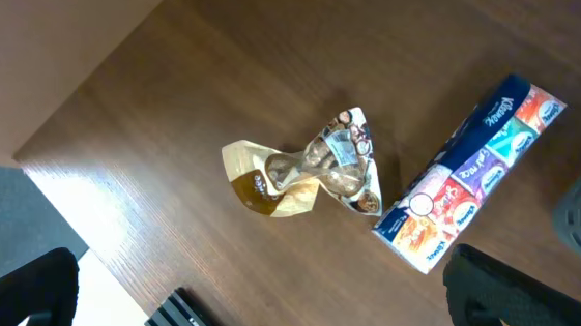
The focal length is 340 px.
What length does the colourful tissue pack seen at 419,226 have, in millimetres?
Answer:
It's 264 mm long.
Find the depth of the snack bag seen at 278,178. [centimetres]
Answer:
Its depth is about 43.7 cm.
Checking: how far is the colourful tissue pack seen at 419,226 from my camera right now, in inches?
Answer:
Close to 15.5 in.
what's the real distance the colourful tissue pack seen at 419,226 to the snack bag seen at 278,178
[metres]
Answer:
~0.180 m
